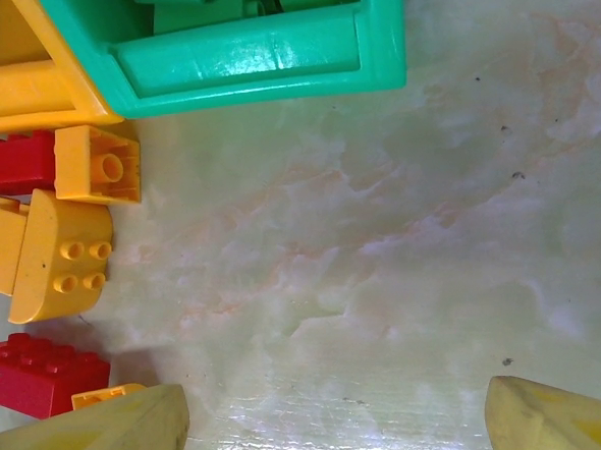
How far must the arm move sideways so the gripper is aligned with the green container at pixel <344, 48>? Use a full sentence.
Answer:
Lining my fingers up with the green container at pixel <344, 48> takes a sideways move of 0.4 cm to the right.
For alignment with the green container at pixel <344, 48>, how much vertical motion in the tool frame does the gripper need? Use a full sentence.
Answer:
Seen from the wrist camera, the green container at pixel <344, 48> sits off the gripper axis vertically, at 7.7 cm up.
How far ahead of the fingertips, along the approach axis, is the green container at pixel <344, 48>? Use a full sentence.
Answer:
Measured along the approach axis, the fingertips are short of the green container at pixel <344, 48> by 7.9 cm.
